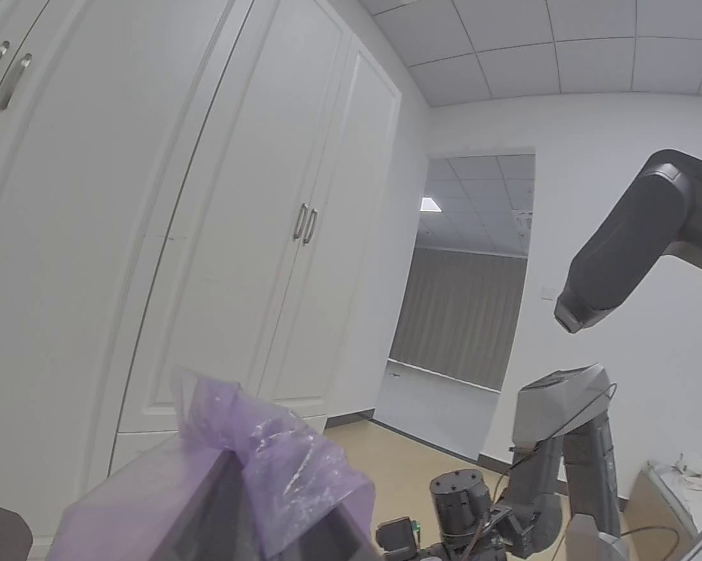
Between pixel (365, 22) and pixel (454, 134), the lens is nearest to pixel (365, 22).
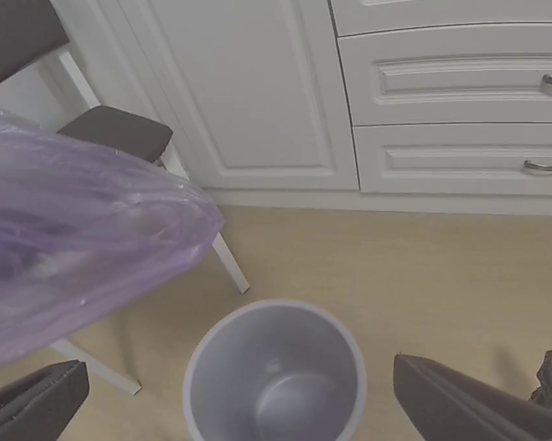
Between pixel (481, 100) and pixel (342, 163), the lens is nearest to pixel (481, 100).
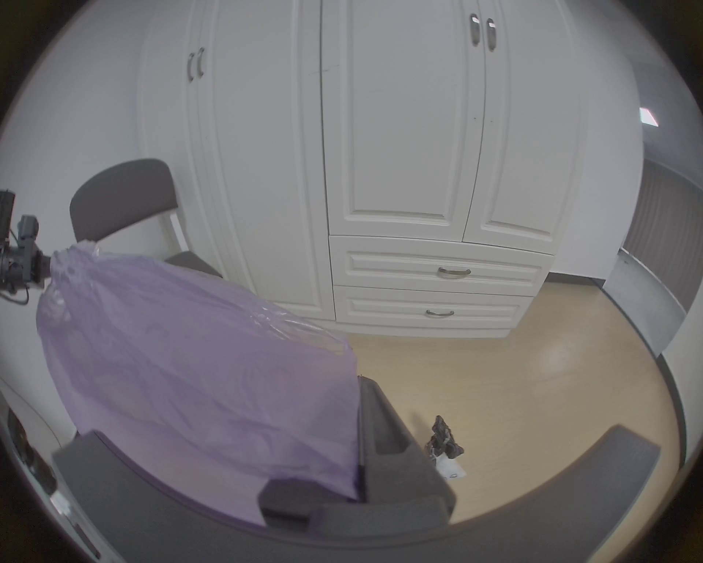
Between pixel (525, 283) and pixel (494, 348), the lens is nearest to pixel (525, 283).
